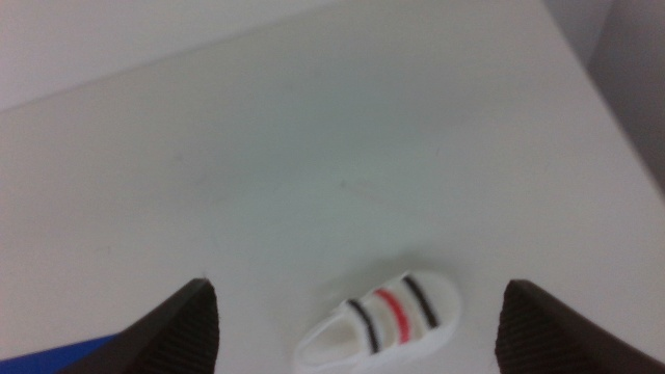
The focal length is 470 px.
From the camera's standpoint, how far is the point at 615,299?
1.082 ft

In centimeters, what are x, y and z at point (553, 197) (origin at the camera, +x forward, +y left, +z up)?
(37.4, -17.5, -0.9)

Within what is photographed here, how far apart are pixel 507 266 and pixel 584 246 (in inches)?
2.25

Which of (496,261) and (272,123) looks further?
(272,123)

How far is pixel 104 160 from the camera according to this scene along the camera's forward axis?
0.49 m

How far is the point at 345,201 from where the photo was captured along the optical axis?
415 millimetres

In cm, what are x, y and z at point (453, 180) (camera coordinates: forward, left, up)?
(40.0, -10.3, 0.5)

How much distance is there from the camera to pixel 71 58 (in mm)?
507

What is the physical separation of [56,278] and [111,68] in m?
0.24

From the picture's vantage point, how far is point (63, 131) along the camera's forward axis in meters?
0.52

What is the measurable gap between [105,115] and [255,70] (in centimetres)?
17.2

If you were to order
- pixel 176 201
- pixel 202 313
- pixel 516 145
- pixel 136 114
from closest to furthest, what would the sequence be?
pixel 202 313 < pixel 516 145 < pixel 176 201 < pixel 136 114

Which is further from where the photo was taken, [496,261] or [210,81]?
[210,81]

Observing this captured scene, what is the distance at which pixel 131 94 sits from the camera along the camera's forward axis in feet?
1.72

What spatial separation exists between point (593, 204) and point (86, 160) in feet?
1.57

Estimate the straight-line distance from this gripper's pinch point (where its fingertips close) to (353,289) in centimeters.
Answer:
26.4

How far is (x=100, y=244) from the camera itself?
44.9cm

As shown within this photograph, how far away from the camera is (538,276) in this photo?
13.73 inches

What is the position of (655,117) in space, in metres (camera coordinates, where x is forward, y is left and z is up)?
(0.606, -0.415, 0.088)

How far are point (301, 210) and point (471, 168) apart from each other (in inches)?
5.97

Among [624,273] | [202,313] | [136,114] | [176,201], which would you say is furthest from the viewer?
[136,114]

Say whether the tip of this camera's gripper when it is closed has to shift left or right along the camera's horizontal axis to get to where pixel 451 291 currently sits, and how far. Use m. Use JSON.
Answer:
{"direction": "right", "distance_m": 0.080}

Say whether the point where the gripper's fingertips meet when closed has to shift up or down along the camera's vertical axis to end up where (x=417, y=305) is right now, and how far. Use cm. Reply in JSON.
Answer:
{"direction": "down", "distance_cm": 5.3}

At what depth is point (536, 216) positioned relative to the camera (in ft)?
1.21

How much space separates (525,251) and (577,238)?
0.04 m

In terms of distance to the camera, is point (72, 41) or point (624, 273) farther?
point (72, 41)

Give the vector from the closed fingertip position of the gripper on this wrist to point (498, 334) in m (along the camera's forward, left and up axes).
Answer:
(0.001, -0.035, -0.006)
